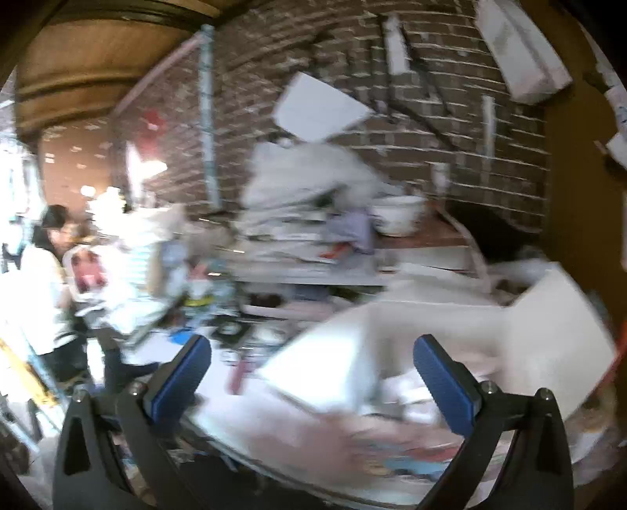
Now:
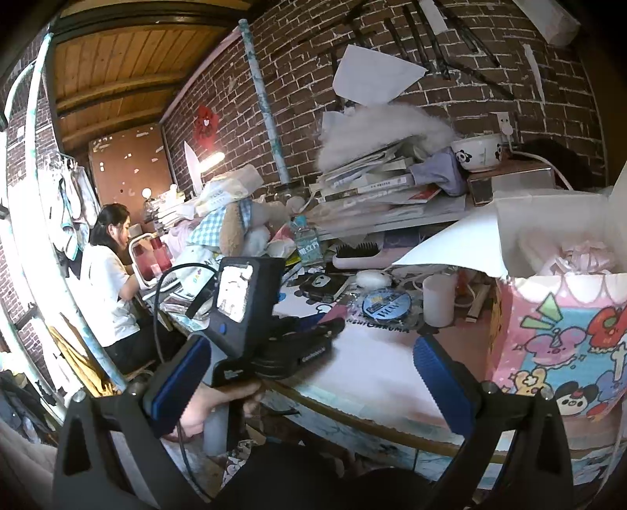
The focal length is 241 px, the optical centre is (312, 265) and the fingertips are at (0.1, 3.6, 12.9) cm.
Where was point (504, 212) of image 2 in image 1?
[384, 312]
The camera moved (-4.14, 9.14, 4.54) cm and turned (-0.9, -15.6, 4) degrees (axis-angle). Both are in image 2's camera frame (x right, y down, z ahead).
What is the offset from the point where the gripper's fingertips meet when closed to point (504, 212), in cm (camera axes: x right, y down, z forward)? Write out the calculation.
Same point in image 1: (384, 312)
Lens distortion: too large to triangulate
Depth by eye ≈ 17.8 cm
Right of the camera ≈ 19.1 cm
Down from the camera ≈ -5.3 cm
Offset = (right, down, depth) − fingertips = (19.1, -5.3, 17.8) − (0.1, 3.6, 12.9) = (19.0, -8.9, 4.9) cm
Would the fingertips close on that exact spot? no
